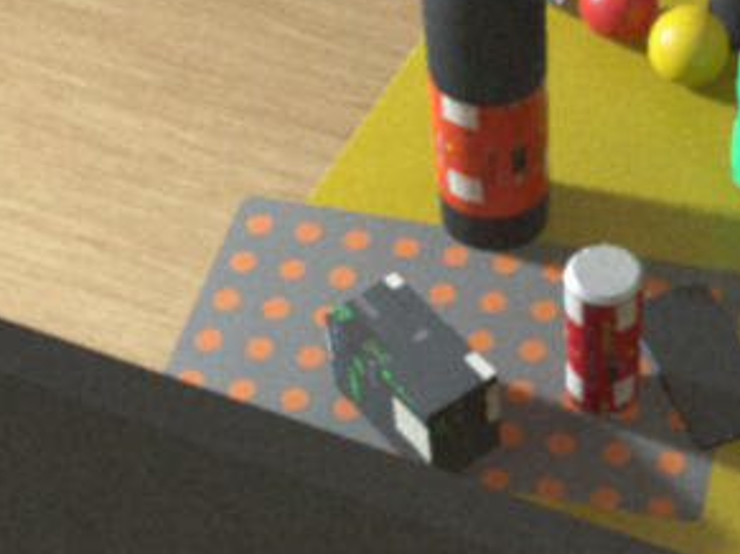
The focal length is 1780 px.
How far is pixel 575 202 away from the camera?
1419mm

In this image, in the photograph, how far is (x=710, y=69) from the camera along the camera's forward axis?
145.9 cm

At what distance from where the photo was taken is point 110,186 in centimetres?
237.9

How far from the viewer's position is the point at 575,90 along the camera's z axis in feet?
4.934

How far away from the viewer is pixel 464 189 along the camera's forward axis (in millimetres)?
1348

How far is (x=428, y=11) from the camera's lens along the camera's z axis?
1239 mm

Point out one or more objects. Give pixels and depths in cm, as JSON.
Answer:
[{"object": "box", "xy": [413, 377], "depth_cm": 121.0}, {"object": "phone", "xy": [705, 367], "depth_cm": 128.8}]

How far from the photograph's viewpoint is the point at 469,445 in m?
1.243
